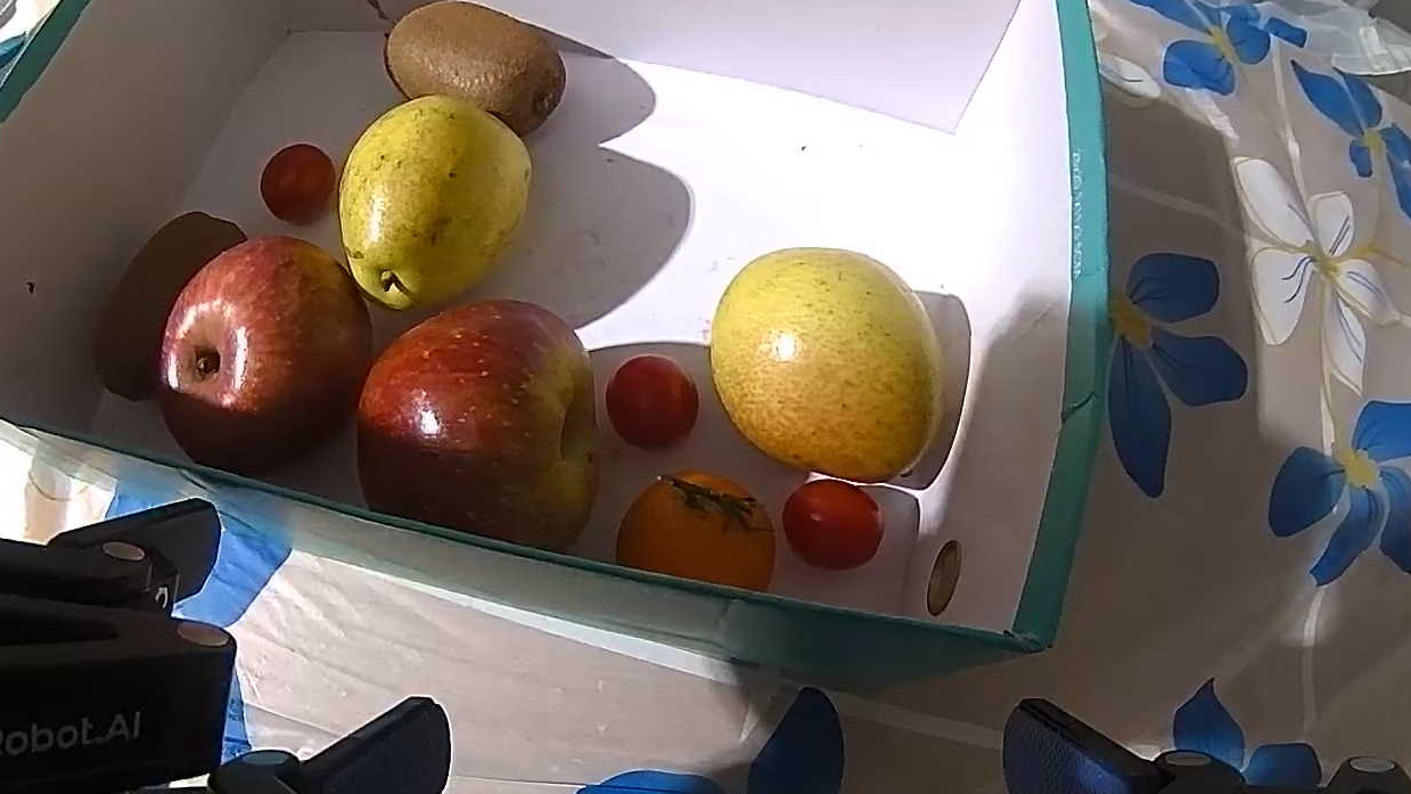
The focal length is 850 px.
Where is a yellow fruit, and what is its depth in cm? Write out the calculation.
Pixel: (822, 341)
Endpoints: (712, 365), (941, 365)
Span in the image = 941 − 712 = 229 px
Real span ≈ 6.0 cm
Distance from the camera = focal length × real span / span in the image = 850 × 6.0 / 229 = 22.3 cm
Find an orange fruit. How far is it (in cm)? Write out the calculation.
Pixel: (696, 525)
Endpoints: (627, 512), (774, 540)
Span in the image = √((774 − 627)² + (540 − 512)²) = 150 px
Real span ≈ 3.8 cm
Distance from the camera = focal length × real span / span in the image = 850 × 3.8 / 150 = 21.5 cm
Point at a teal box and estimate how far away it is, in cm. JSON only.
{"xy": [810, 48], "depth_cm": 26.3}
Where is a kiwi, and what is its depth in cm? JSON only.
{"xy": [449, 48], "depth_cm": 24.3}
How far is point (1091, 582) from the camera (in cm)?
25.0
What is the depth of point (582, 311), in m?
0.260
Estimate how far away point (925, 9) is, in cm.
23.3
